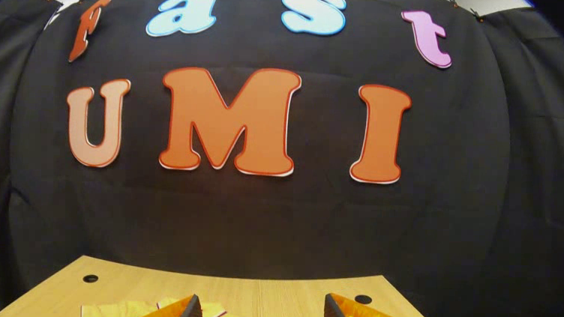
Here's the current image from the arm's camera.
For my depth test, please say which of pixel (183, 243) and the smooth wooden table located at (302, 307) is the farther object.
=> Pixel (183, 243)
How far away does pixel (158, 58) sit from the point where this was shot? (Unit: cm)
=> ~56 centimetres
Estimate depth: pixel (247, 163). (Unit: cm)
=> ~60 centimetres
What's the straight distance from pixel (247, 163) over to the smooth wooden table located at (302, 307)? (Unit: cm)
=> ~44 centimetres
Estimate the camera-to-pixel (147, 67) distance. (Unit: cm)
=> ~56 centimetres
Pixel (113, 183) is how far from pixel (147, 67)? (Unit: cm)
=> ~39 centimetres
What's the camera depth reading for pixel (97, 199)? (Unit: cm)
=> ~57 centimetres
